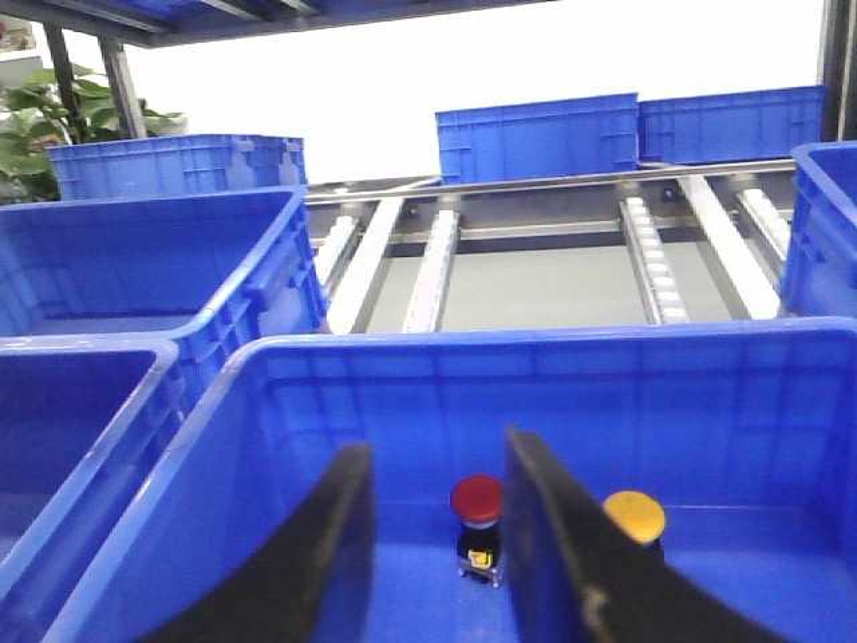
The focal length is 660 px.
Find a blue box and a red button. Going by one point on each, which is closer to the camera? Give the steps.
Blue box: pixel (581, 134), depth ≈ 143.9 cm
Red button: pixel (477, 494), depth ≈ 44.8 cm
Comparison: 44.8 < 143.9
Closer: red button
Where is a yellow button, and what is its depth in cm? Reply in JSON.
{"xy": [640, 516], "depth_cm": 41.4}
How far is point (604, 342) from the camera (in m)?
0.441
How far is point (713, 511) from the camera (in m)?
0.502
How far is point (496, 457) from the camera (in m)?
0.507
